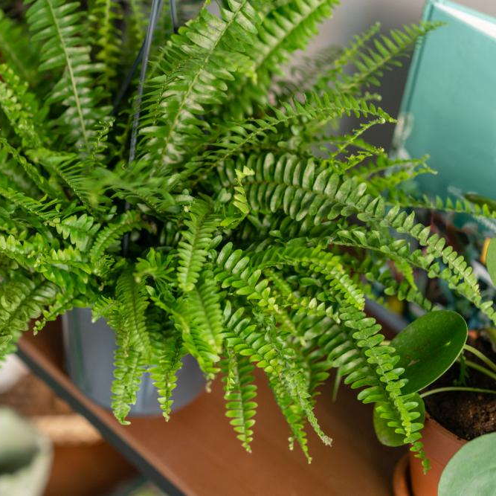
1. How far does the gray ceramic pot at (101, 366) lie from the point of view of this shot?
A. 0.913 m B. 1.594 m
A. 0.913 m
